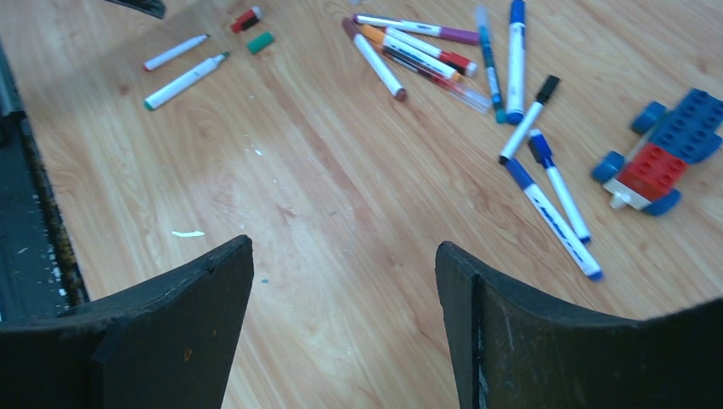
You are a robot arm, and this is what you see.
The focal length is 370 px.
Input: how much further does the gripper need to advance to be level with the blue pen cap @ [518, 19]
Tell me briefly.
Output: 30.4 cm ahead.
Input: How far do I shift left or right to line up with the blue pen cap @ [518, 19]? Tell me briefly.
Output: 17.1 cm right to line up with the blue pen cap @ [518, 19].
Input: What is the remaining forward travel for the fingers to reach the green cap @ [257, 44]? Tell me briefly.
Output: 32.3 cm ahead.
Input: Distance from the end of the fingers to the smooth blue-capped pen @ [591, 268], please. Tell me briefly.
Output: About 24.6 cm straight-line.
Input: my fingertips and the block @ [654, 170]: how far apart? Tell me briefly.
Output: approx 27.0 cm
Input: left/right distance from the fingertips to the green cap @ [257, 44]
Tell me briefly.
Output: Roughly 11.0 cm left.
